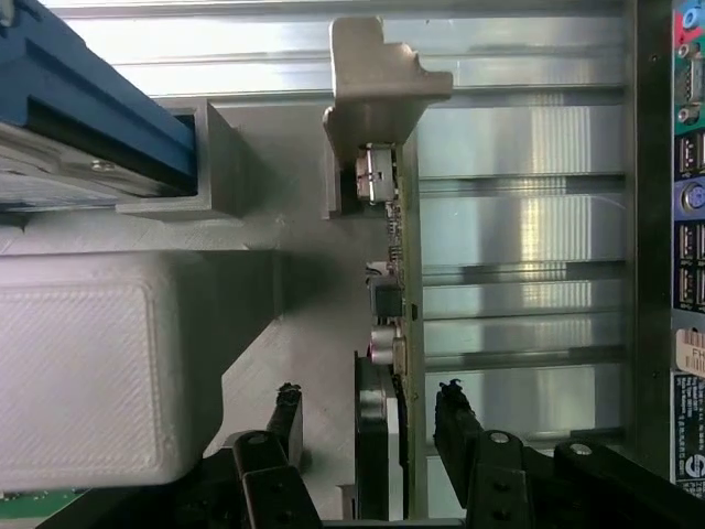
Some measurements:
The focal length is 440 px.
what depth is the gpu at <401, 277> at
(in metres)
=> 0.116 m
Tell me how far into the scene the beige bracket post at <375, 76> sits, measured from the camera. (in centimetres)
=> 6.8 cm
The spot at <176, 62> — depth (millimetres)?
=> 191 mm
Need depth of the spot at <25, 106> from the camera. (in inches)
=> 2.8 in
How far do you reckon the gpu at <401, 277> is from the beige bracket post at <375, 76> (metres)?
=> 0.059 m
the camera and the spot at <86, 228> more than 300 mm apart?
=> no
